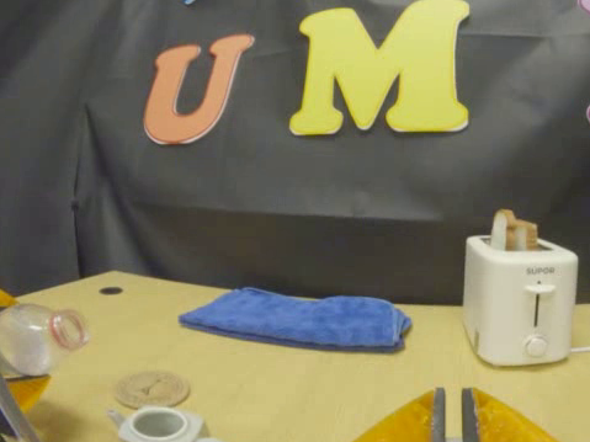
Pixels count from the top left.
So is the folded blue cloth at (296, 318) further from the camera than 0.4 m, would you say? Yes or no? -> Yes.
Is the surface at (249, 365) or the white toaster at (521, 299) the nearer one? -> The white toaster at (521, 299).
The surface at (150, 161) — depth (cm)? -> 107.4 cm.
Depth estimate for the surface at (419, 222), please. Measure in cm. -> 73.7 cm.
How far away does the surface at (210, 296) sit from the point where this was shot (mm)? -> 874 mm.
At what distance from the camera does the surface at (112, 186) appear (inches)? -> 46.2 in.
